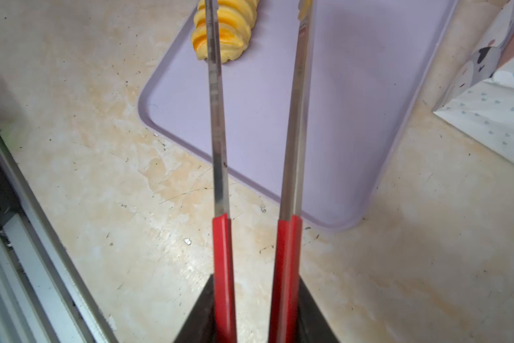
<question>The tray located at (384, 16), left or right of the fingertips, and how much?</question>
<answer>Right: 147 mm</answer>
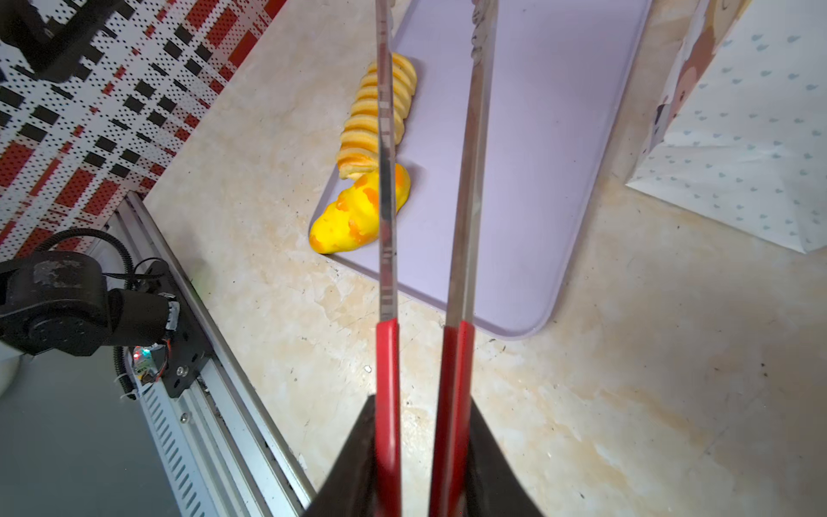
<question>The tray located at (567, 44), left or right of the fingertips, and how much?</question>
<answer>Right: 151 mm</answer>
